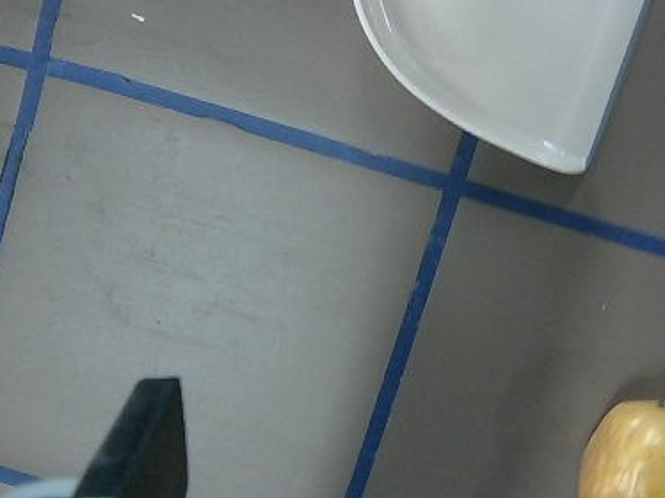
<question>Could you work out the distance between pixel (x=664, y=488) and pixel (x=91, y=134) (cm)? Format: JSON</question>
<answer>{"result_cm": 35.6}</answer>
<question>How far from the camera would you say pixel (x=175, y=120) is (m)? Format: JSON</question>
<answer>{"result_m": 0.461}</answer>
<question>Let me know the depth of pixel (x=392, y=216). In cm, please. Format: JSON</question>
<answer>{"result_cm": 46.2}</answer>
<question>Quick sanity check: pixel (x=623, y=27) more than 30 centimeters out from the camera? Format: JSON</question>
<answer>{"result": true}</answer>
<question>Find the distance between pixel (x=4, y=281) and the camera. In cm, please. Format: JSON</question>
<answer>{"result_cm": 48.6}</answer>
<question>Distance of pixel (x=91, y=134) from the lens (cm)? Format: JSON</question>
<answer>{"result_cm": 46.6}</answer>
